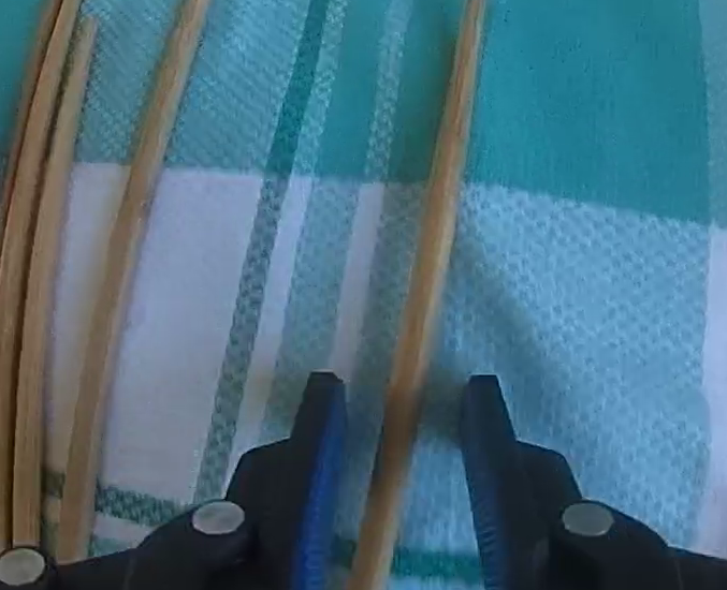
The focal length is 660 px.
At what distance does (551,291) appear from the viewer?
5.17 inches

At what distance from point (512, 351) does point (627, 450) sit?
31 mm

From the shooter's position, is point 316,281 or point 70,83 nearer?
point 316,281

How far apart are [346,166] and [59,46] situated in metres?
0.097

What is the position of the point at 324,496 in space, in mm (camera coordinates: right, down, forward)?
(-6, 31, 97)

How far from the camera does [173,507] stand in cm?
13.2

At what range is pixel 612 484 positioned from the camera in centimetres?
11.9

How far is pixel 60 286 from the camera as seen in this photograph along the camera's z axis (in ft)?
0.489

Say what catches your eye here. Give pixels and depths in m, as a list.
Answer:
- others (34, 226): 0.154 m

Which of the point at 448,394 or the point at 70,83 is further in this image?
the point at 70,83

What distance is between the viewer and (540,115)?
14.2 cm

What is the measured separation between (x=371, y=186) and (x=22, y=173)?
0.304 ft

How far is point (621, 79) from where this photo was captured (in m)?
0.141

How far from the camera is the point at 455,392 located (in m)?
0.130

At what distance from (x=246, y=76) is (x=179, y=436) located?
8.8 cm

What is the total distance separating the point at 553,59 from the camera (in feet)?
0.476

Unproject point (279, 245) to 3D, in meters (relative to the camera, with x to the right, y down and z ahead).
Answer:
(-0.018, -0.011, 0.144)
